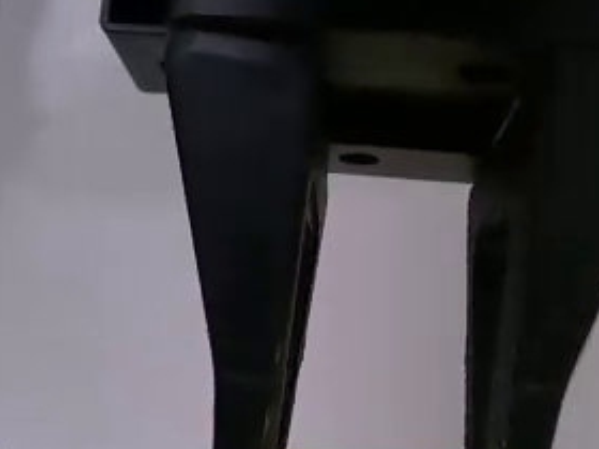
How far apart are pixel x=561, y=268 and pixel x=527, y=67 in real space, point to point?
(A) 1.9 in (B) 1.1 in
(B)
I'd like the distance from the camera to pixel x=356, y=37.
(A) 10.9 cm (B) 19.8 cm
(A)
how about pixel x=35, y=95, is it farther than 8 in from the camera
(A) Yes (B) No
(A)
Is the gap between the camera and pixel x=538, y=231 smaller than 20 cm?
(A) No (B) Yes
(B)
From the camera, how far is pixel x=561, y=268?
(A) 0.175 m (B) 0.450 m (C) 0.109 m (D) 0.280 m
(C)
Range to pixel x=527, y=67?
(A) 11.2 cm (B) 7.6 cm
(A)
